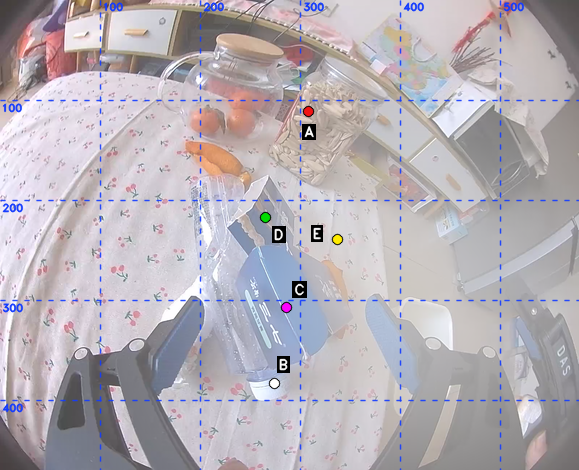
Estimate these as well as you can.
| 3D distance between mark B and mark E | 18.2 cm |
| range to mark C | 8.8 cm |
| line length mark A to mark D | 14.2 cm |
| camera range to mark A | 21.5 cm |
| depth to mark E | 26.7 cm |
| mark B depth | 13.3 cm |
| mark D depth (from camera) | 16.2 cm |
